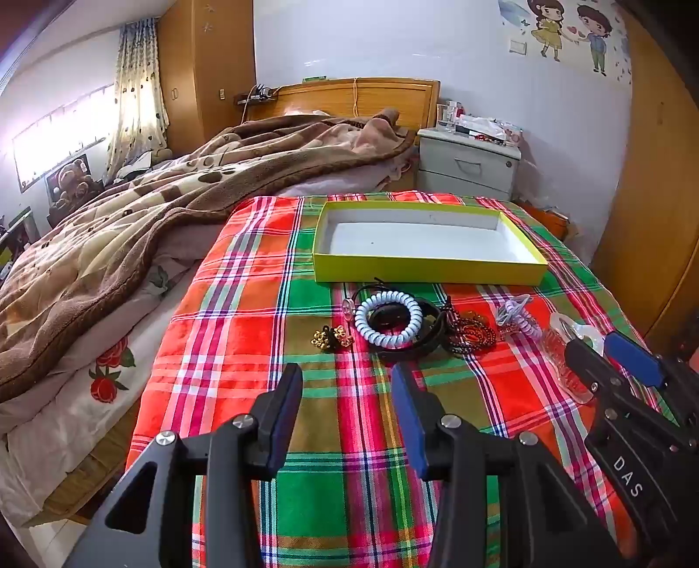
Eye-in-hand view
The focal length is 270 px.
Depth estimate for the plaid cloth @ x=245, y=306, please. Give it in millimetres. It's roughly 254 millimetres from the lens.
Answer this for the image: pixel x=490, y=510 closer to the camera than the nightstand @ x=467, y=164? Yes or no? Yes.
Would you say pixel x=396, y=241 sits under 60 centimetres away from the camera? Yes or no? Yes.
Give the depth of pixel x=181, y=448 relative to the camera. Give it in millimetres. Close to 64 millimetres.
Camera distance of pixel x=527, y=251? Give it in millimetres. I'd estimate 295 millimetres.
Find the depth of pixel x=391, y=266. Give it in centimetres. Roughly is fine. Approximately 26 centimetres.
